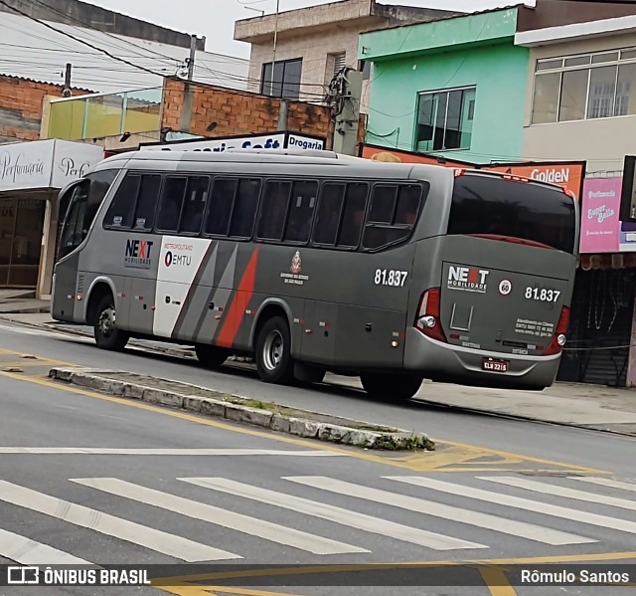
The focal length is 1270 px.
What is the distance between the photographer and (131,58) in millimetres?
60406

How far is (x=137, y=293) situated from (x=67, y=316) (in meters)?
2.36

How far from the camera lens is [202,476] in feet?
32.3

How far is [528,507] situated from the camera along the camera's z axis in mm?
9570

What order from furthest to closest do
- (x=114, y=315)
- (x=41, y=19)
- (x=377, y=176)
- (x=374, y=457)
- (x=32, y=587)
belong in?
(x=41, y=19) → (x=114, y=315) → (x=377, y=176) → (x=374, y=457) → (x=32, y=587)

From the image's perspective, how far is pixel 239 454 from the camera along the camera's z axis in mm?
11344

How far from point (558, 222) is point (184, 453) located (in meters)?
8.92

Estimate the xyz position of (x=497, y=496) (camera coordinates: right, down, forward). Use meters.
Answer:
(1.43, 1.57, 10.06)

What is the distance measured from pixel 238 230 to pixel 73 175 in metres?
16.2

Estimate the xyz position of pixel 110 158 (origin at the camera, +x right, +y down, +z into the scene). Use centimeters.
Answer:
(-398, -267, 2434)

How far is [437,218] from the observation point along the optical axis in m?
17.6

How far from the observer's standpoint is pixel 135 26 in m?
60.8

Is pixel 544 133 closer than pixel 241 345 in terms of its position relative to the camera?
No

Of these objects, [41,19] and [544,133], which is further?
[41,19]

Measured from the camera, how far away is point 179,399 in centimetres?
1480

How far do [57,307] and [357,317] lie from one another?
8.45 m

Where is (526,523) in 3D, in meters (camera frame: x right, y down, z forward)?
(1.45, 1.57, 8.83)

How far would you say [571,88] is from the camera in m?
30.1

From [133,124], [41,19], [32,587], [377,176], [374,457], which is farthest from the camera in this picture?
[41,19]

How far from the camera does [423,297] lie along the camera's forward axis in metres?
17.6

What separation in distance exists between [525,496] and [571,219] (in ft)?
29.3

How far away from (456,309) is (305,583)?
37.4ft

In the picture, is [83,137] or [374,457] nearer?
[374,457]
